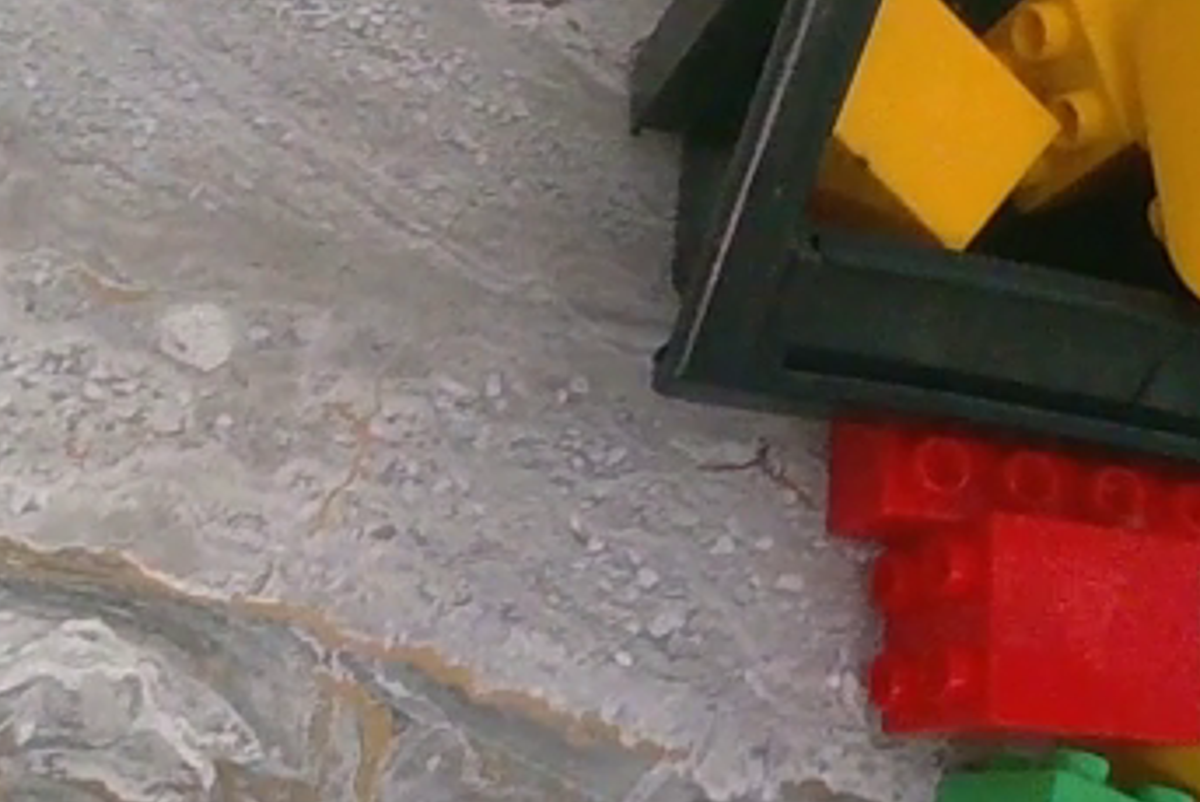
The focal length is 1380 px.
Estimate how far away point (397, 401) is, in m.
0.21
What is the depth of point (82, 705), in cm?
18.8
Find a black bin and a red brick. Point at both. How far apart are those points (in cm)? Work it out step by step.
Black bin: at (1002, 355), depth ≈ 19.8 cm
Red brick: at (1044, 618), depth ≈ 20.1 cm
Gap across the image ≈ 3.9 cm
Depth gap = 20.1 - 19.8 = 0.3 cm
Distance = √(gap across the image² + depth gap²) = √(3.9² + 0.3²) = 3.9 cm
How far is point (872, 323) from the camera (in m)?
0.19
